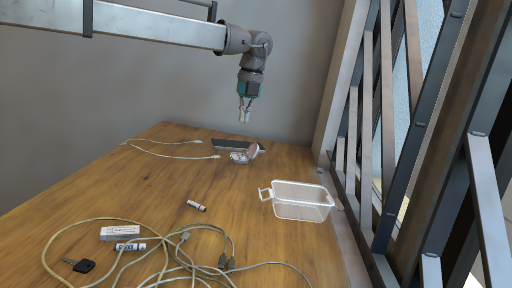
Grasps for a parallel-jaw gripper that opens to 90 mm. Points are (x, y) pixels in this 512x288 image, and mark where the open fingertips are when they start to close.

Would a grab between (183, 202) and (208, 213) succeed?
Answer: Yes

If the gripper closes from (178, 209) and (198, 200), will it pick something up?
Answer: Yes

